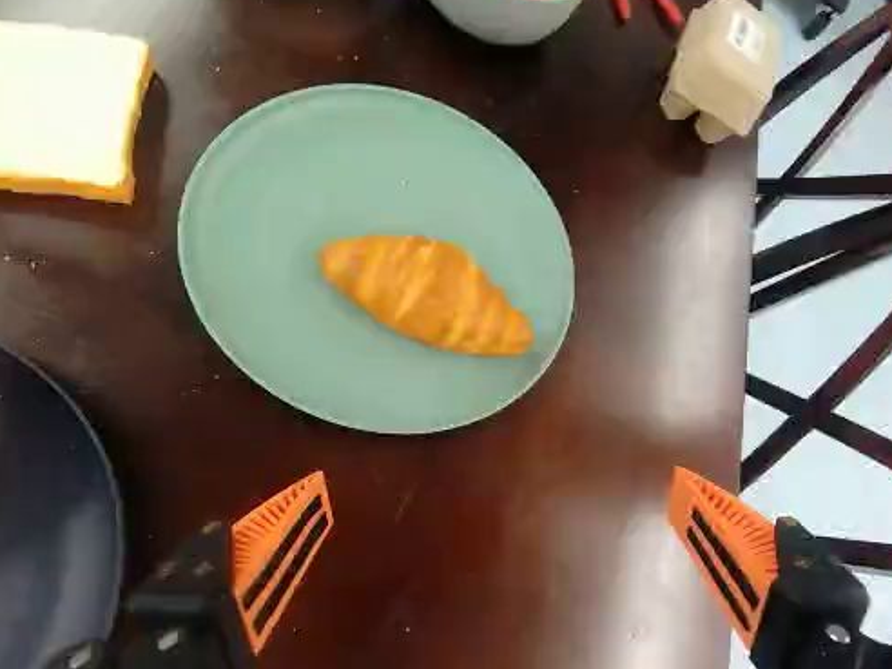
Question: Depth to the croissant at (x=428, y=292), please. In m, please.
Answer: 0.263

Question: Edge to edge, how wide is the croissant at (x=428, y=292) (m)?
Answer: 0.064

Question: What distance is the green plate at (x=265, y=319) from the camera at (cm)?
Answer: 25.8

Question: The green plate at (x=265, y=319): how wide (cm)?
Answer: 25.6

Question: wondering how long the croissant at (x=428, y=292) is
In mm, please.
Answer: 141

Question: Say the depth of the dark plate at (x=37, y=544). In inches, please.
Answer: 8.0

